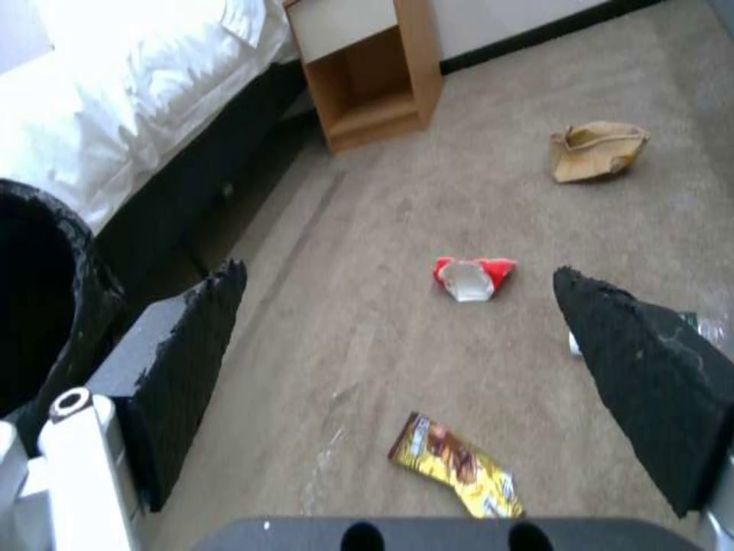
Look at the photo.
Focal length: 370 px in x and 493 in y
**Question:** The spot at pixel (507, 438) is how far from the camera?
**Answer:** approx. 53.7 centimetres

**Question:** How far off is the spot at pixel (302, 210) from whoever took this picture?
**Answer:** approx. 128.8 centimetres

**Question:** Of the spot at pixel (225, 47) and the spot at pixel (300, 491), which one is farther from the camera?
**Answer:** the spot at pixel (225, 47)

